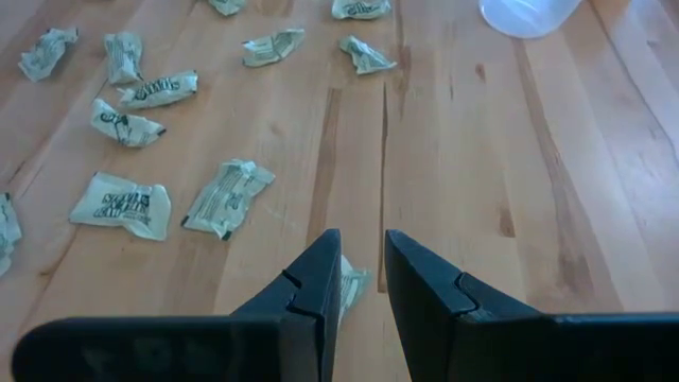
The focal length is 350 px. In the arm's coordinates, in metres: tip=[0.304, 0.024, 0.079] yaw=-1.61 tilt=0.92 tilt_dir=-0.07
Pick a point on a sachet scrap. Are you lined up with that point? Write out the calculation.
Sachet scrap: at (352, 285)
Going straight down, the gripper lands at: (350, 312)
Gap right in the picture ≈ 0.001 m
Gap up in the picture ≈ 0.015 m
Picture right, in the arm's axes = (cos(yaw), sin(yaw)) = (cos(-1.61), sin(-1.61)) = (-0.039, -0.999)
Picture up, in the arm's axes = (-sin(yaw), cos(yaw)) = (0.999, -0.039)
Move = gap right × picture right + gap up × picture up = 0.001 × (-0.039, -0.999) + 0.015 × (0.999, -0.039) = (0.015, -0.002) m
Target = tip + move = (0.304, 0.024) + (0.015, -0.002) = (0.319, 0.022) m
Length of the move = √(0.015² + (-0.002)²) = 0.015 m
Lined up (within 0.02 m)? 0.015 < 0.02, so yes
